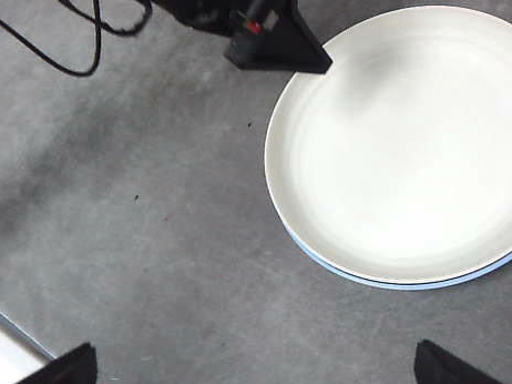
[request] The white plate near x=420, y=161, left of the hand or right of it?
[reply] For the white plate near x=420, y=161, it's right.
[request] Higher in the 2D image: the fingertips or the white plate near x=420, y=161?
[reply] The white plate near x=420, y=161 is higher in the 2D image.
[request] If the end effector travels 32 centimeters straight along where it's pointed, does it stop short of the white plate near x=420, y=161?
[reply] No
